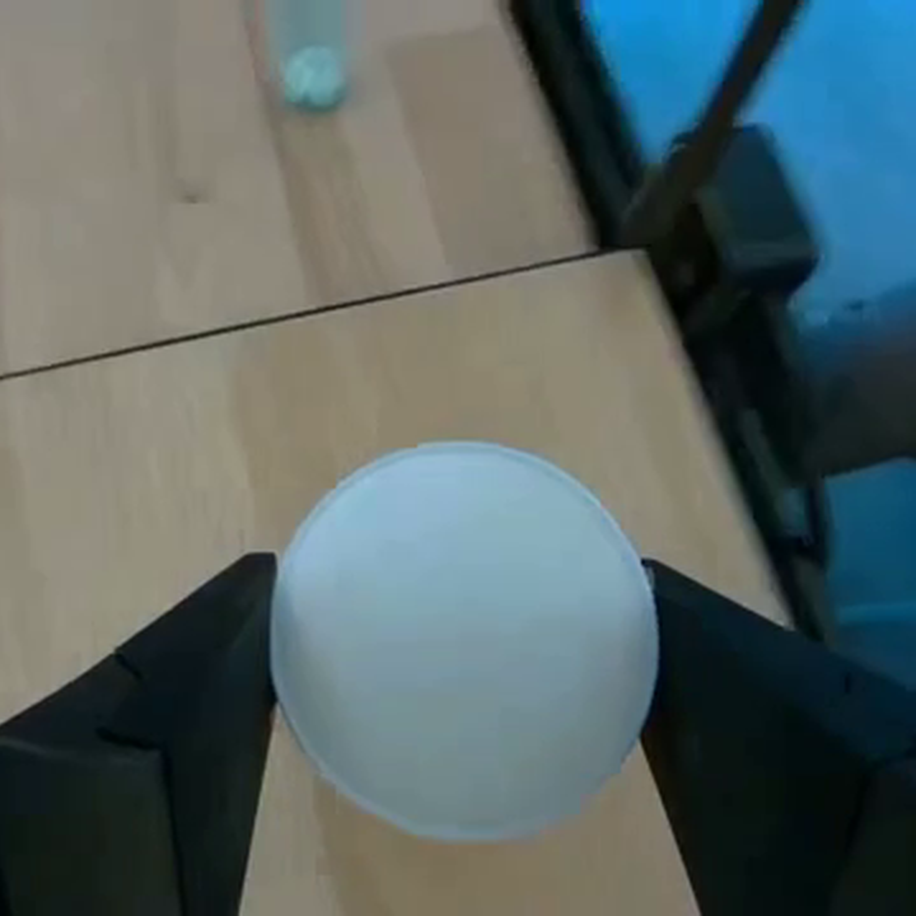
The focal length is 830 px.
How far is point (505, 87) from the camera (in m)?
0.29
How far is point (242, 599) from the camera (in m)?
0.09
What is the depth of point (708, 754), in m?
0.08
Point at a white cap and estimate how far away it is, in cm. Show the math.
Pixel: (464, 634)
Endpoints: (465, 444), (465, 838)
Apparent span = 838 - 444 = 394 px
Real span ~ 4.5 cm
Distance from the camera = focal length * real span / apparent span = 830 * 4.5 / 394 = 9.5 cm
